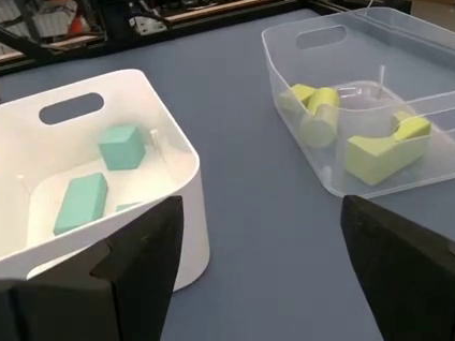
**Question:** In this image, how far are the gripper's fingertips from the teal block at 82,208? Say it as you would aloud.
**Answer:** nineteen centimetres

